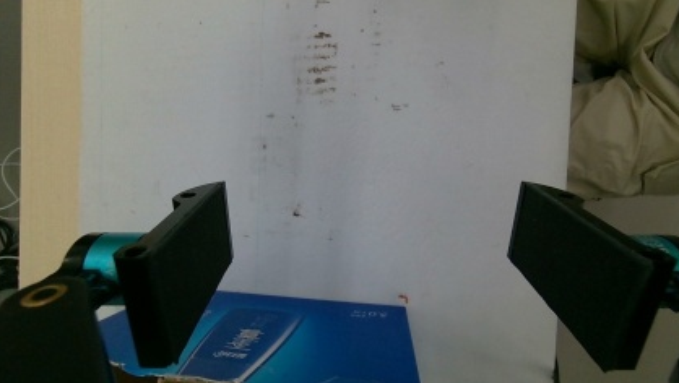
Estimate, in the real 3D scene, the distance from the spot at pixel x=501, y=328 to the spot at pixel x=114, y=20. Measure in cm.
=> 51.1
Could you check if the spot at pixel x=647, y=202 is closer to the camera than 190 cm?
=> Yes
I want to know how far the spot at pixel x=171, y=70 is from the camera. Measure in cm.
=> 37.1
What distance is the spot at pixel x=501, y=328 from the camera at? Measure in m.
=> 0.338
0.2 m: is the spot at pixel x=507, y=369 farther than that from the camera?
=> Yes
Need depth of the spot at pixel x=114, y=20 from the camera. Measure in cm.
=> 37.7
